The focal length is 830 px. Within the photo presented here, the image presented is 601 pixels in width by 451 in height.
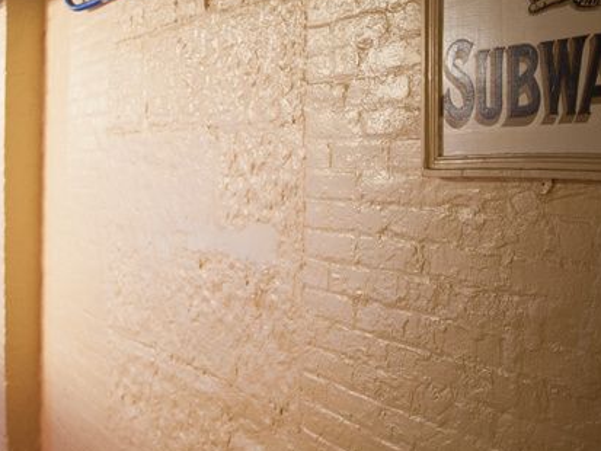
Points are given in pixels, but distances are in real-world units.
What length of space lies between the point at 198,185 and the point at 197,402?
30.1 inches

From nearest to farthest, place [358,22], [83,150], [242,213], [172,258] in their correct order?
1. [358,22]
2. [242,213]
3. [172,258]
4. [83,150]

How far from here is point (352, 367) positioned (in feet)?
6.99

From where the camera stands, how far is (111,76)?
3.59 meters

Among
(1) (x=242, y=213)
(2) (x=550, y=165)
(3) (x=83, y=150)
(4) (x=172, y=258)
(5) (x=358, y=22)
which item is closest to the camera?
(2) (x=550, y=165)

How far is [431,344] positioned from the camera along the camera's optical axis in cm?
189

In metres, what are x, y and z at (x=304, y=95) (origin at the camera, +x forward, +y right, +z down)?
(2.30, 0.01, -0.36)

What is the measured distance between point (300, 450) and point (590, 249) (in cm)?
112

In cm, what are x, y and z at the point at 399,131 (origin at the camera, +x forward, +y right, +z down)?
(197, 23, -22)

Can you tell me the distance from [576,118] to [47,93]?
3451 millimetres

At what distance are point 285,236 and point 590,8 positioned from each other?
115 centimetres

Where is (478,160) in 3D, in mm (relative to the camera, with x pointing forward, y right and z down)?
(1740, 363, -135)

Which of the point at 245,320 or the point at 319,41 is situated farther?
the point at 245,320

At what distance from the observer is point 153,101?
3219 mm

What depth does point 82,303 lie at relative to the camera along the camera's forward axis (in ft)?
13.0

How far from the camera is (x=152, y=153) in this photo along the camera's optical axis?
3.24 metres

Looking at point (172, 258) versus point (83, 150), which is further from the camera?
point (83, 150)

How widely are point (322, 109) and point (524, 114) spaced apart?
0.70m

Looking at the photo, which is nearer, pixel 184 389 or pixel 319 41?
pixel 319 41

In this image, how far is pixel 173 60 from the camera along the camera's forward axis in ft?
10.0

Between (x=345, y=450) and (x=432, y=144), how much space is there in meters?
0.84

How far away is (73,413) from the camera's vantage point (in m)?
4.08

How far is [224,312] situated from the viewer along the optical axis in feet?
9.03
